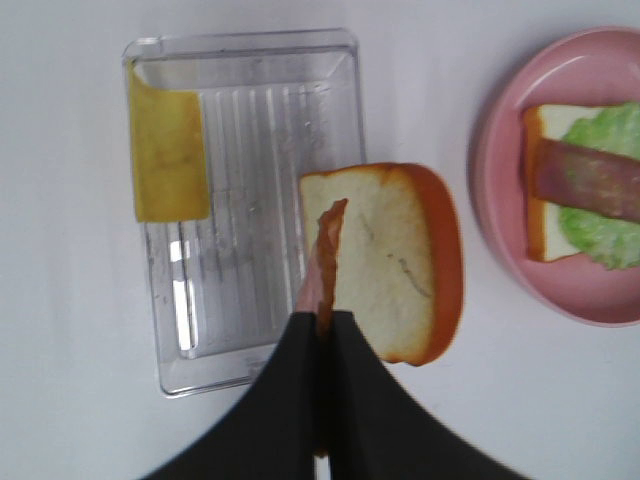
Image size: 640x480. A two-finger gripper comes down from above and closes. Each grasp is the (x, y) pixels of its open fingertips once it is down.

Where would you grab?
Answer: [[173, 25], [221, 97]]

